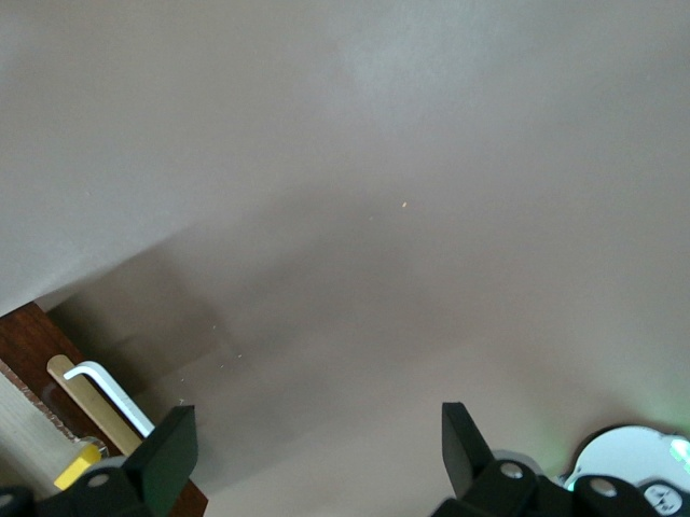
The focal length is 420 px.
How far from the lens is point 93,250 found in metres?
0.553

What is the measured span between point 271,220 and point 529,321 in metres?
0.375

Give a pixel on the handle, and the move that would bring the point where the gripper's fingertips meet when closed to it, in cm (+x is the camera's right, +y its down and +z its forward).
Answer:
(109, 390), offset (-24.5, 8.0, 28.0)

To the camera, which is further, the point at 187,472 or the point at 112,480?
the point at 187,472

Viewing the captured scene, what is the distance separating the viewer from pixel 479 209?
526 mm

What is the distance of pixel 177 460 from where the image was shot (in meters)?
0.131

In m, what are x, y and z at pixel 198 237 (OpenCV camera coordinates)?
(-0.194, -0.030, 0.544)

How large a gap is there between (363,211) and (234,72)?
0.224m

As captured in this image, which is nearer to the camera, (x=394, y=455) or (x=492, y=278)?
(x=492, y=278)

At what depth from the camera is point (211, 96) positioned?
19.40 inches

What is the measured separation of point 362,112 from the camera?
0.495 m

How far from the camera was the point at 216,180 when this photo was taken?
1.713 feet

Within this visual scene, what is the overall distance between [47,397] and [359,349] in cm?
36.1

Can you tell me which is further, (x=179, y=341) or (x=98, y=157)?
(x=179, y=341)

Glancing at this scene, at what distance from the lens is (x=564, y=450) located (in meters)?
0.633

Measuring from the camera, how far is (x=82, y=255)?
1.820 feet

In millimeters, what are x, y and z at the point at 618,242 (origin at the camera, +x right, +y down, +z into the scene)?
(350, -22, 535)

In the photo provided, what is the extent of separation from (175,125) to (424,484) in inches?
24.99
